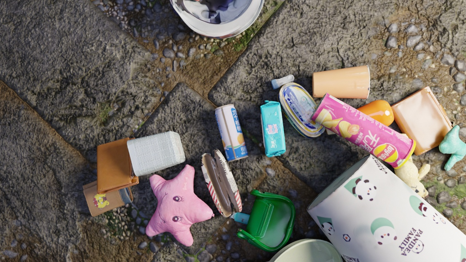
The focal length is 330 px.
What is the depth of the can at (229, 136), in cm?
81.6
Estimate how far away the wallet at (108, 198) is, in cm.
85.7
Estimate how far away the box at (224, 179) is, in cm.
80.7
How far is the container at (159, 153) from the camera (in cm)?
81.9
